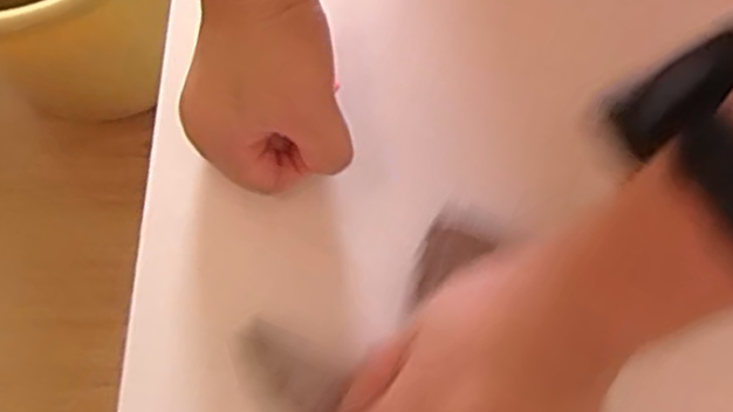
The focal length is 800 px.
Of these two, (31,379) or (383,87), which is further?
(31,379)

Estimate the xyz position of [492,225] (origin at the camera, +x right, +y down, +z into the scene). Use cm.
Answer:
(5.5, 0.8, 35.6)

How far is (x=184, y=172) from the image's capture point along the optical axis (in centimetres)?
38.9

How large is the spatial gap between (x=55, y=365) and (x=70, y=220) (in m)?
0.160

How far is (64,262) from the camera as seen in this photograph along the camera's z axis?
0.875m

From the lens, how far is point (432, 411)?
30.5 centimetres

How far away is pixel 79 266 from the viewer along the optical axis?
2.889ft

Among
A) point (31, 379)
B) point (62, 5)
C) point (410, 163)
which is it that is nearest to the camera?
point (410, 163)

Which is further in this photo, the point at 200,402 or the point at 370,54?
the point at 370,54

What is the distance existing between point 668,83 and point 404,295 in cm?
14.1

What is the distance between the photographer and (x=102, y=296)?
881mm

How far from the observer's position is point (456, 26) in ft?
1.373

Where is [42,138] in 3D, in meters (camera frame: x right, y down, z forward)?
(-0.373, -0.078, 0.908)

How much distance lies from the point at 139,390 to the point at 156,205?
3.43 inches

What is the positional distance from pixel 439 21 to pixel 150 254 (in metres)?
0.189

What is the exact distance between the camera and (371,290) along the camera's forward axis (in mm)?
366

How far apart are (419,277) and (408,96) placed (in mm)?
91

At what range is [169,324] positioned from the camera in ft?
1.209

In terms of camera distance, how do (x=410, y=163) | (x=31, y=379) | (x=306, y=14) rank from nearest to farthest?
1. (x=306, y=14)
2. (x=410, y=163)
3. (x=31, y=379)

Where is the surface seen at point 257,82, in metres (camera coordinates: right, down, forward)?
(-0.046, -0.052, 0.333)

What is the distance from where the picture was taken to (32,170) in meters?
0.890

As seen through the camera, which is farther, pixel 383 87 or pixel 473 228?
pixel 383 87

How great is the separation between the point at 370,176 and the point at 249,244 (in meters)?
0.066
